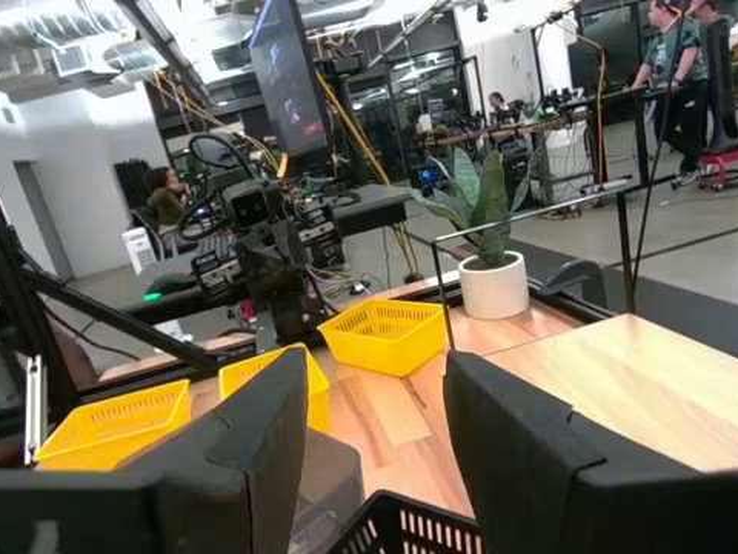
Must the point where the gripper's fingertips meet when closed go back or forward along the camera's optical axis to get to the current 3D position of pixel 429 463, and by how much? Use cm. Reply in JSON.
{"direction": "forward", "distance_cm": 34.4}

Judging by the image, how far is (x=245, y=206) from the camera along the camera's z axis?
1.933 feet

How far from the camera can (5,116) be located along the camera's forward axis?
422.2 cm

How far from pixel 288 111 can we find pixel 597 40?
10.545 ft

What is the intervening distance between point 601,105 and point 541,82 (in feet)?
1.637

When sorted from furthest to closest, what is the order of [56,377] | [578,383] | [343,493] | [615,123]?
[615,123] > [56,377] > [578,383] > [343,493]

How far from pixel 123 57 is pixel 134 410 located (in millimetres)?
4532

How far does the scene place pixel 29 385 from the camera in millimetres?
654

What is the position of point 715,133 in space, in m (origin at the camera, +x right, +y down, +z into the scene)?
(2.433, -1.011, 3.644)

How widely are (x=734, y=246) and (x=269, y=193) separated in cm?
294.6

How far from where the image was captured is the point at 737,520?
0.040 m

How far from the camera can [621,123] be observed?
12.261 feet

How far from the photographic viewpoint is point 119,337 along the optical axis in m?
0.840

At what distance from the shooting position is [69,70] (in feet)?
13.358

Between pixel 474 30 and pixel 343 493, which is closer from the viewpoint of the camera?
pixel 343 493

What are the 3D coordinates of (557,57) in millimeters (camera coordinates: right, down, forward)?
(1413, -1651, 3840)

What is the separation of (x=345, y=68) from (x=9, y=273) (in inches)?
41.21

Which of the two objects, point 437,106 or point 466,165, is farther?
point 437,106

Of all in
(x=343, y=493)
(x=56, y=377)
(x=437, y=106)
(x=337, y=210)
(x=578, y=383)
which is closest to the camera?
(x=343, y=493)

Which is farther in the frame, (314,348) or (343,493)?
(314,348)

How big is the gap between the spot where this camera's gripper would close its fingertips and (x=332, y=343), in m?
0.600

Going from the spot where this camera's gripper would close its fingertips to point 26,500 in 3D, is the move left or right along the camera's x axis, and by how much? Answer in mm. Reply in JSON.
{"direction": "left", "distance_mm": 27}

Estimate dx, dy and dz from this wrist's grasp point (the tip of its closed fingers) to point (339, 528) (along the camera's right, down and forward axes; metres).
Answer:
(-0.024, 0.148, 0.218)

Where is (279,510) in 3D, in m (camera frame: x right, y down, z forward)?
(-0.014, 0.036, 0.075)

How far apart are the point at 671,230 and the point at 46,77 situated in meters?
5.109

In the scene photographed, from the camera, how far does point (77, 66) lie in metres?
4.088

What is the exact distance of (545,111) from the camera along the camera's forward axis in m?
3.893
